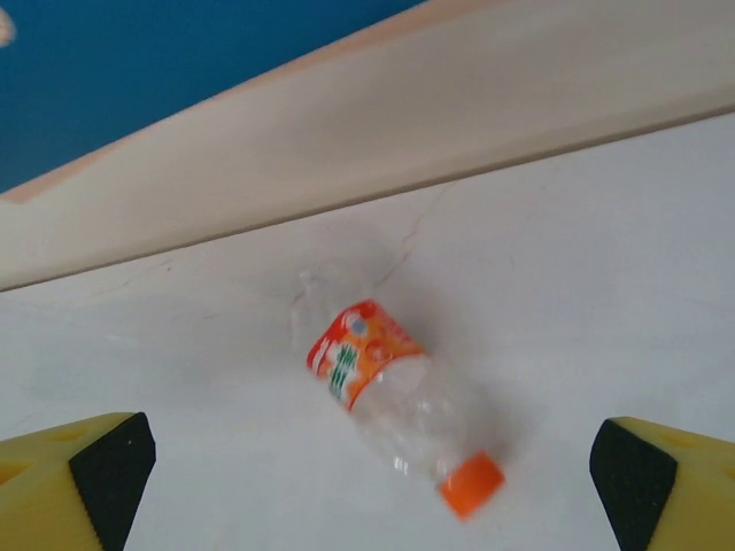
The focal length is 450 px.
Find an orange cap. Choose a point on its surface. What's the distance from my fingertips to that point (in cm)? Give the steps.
Where the fingertips would meet: pixel (371, 436), depth ≈ 9.4 cm
Orange cap: pixel (471, 484), depth ≈ 20.4 cm
Ahead = object depth − fingertip depth = 20.4 − 9.4 = 11.0 cm
Right of the fingertips ≈ 4.7 cm
Down from the fingertips ≈ 6.2 cm
Total distance = √(ahead² + right² + down²) = √(11.0² + 4.7² + 6.2²) = 13.5 cm
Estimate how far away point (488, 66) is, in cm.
20.7
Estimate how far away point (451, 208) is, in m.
0.288
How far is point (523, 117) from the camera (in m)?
0.242
